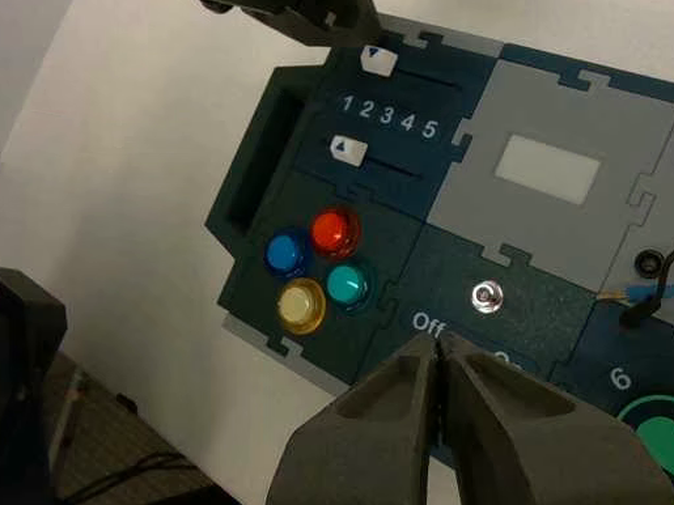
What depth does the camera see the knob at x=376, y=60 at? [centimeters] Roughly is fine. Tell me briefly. The knob at x=376, y=60 sits about 33 cm away.
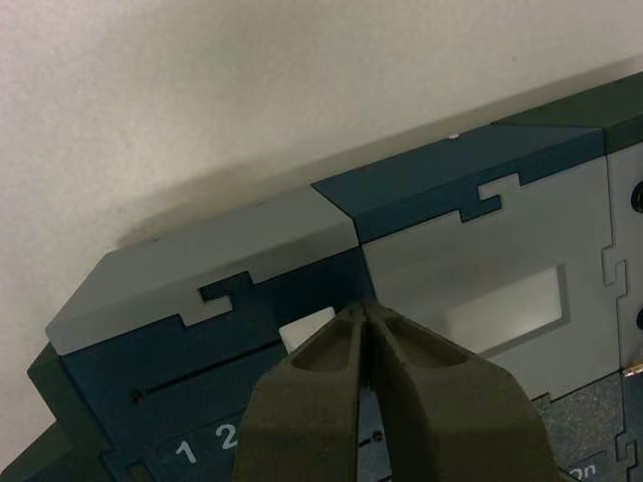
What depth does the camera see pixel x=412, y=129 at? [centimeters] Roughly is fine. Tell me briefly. Pixel x=412, y=129 sits about 23 cm away.
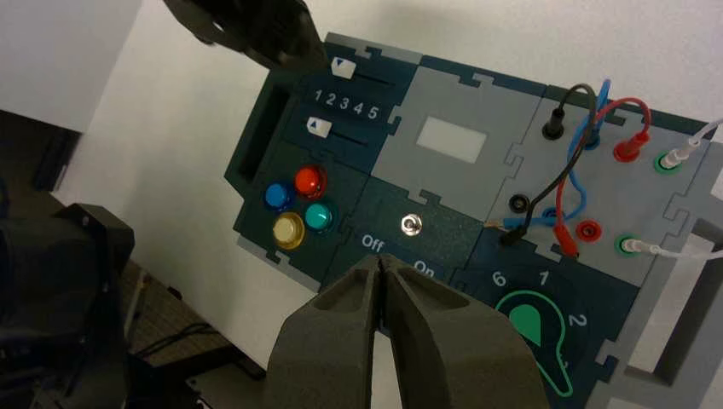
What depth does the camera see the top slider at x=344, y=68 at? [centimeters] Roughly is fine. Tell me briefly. The top slider at x=344, y=68 sits about 32 cm away.
